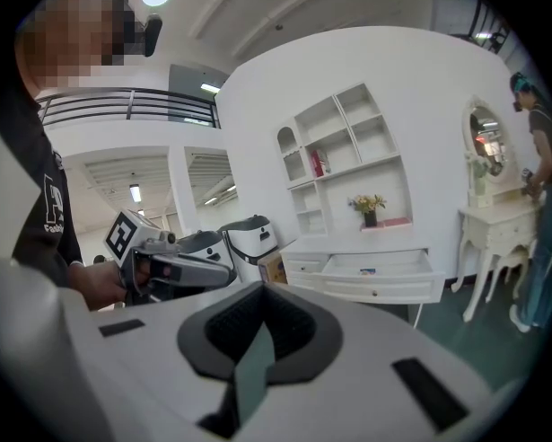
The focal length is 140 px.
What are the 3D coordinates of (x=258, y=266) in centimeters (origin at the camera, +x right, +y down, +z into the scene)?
(-17.6, 45.2, 130.8)

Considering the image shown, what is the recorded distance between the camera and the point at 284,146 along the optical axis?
1.25m

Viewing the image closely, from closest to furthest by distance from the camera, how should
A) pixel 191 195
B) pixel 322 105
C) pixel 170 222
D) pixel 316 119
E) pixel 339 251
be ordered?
1. pixel 339 251
2. pixel 322 105
3. pixel 316 119
4. pixel 191 195
5. pixel 170 222

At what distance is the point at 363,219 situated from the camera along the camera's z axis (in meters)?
1.15

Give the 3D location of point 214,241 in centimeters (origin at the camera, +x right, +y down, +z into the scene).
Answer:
(-50.8, 17.1, 106.6)

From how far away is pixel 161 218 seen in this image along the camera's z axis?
4.92 m

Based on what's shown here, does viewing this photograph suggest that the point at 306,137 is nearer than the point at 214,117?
Yes

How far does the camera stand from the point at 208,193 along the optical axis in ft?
16.62

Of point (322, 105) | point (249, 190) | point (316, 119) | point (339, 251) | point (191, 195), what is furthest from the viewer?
point (249, 190)

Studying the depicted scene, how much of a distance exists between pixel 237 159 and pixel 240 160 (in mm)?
72

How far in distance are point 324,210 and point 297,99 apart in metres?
1.25

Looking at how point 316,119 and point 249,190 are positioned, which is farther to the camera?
point 249,190

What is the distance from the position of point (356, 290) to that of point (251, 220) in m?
1.15

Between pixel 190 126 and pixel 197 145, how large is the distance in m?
0.34

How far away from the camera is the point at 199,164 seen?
2.48 m

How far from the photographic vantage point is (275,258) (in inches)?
46.93

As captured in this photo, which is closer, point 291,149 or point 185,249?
point 185,249

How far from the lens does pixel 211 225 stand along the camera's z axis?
20.027ft

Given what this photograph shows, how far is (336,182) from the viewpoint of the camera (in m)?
1.24

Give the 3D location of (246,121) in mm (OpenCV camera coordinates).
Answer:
(-419, -1444, 1675)

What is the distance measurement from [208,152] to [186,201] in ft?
3.30

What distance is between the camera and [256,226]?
4.675 ft

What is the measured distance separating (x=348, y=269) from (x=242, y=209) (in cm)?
179.1
